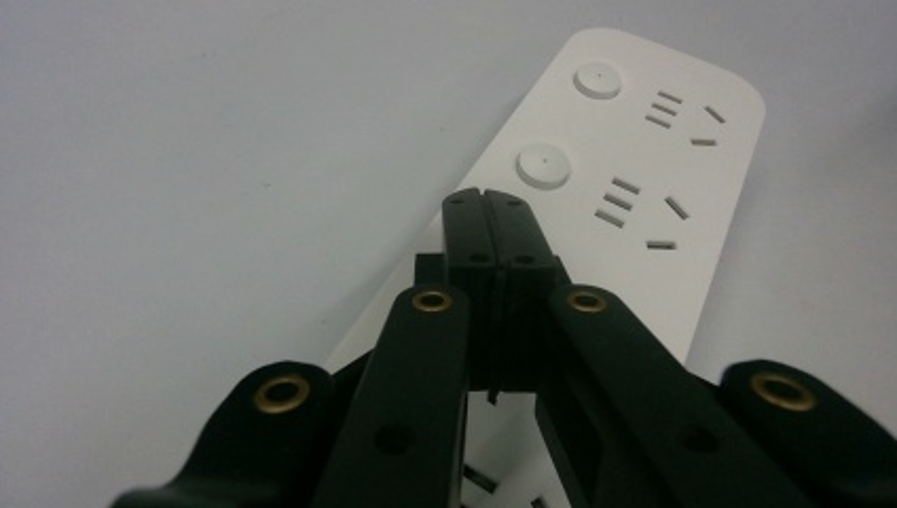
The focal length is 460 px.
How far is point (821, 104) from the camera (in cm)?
19.3
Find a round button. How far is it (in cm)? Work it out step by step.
Position in the image: (544, 166)
Opposite edges: (515, 166), (570, 166)
Size in pixels = 570 - 515 = 55 px
Actual size ~ 1.5 cm
Depth = focal length * actual size / size in pixels = 460 * 1.5 / 55 = 12.5 cm
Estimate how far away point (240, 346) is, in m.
0.13
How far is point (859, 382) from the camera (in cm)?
13.1
